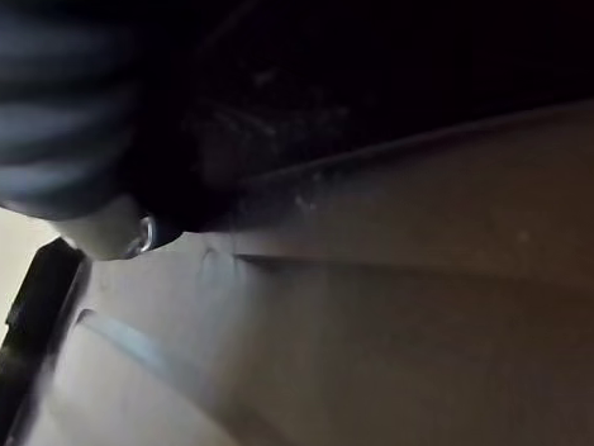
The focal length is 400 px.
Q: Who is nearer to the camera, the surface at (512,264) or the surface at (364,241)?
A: the surface at (512,264)
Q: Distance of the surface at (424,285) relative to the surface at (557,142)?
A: 1.6 in
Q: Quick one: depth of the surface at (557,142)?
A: 3.1 in
